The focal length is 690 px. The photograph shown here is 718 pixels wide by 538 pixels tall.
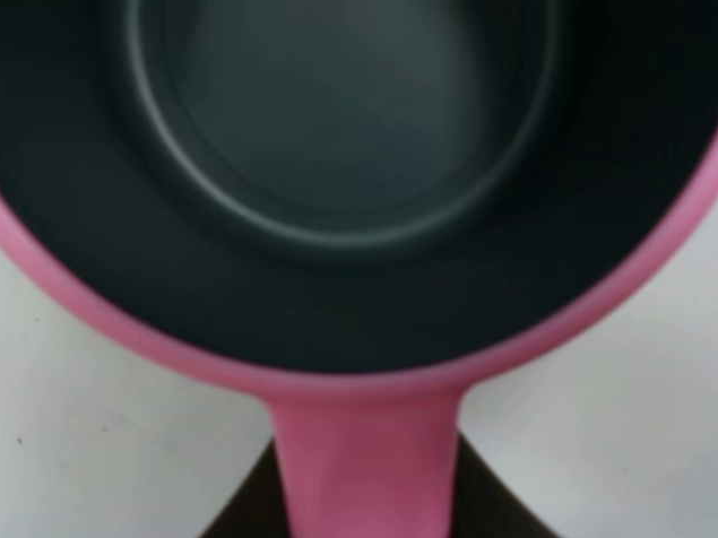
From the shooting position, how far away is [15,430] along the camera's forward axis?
14.6 cm

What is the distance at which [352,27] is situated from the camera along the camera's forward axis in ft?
0.404

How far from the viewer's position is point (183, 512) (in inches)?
5.60

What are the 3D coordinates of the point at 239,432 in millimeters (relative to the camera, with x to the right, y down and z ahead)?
(-24, 32, 137)

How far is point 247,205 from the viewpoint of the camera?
0.123m

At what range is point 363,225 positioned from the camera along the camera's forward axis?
12.2 cm

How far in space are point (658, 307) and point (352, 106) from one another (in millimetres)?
65

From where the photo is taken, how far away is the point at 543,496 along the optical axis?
0.132 meters

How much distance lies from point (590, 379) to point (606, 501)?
0.079ft

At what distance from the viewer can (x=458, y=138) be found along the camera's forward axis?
0.407 feet

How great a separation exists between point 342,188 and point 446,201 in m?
0.019

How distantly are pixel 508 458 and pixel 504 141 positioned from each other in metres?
0.060

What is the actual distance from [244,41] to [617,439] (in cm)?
9.9

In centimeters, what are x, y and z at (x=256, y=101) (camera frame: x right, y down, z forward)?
(-1.9, -3.1, 12.5)

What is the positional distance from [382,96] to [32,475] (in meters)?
0.107

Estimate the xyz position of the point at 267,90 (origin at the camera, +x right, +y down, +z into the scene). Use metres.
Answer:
(-0.017, -0.032, 0.125)

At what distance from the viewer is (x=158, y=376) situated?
13.8 cm

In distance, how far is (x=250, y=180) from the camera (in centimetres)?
12.5
